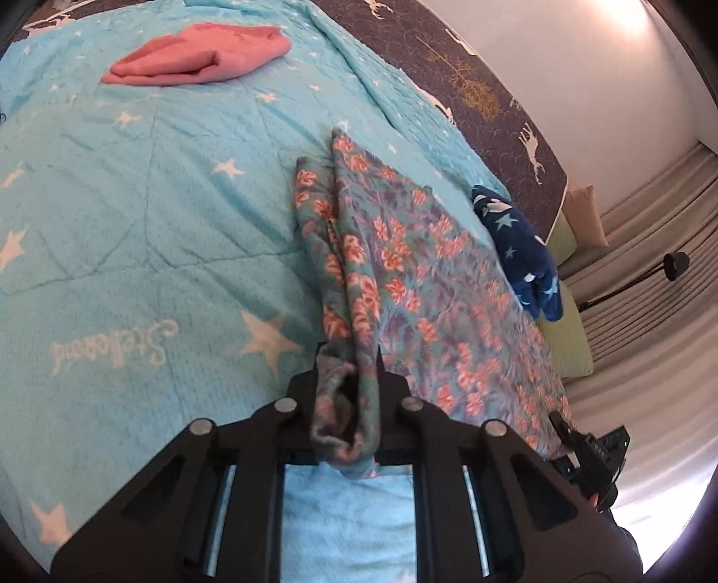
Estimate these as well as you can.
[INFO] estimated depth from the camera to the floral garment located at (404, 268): 18.9cm
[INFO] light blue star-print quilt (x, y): (134, 202)
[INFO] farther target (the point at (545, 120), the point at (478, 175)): The point at (545, 120)
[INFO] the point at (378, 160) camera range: 24.7cm
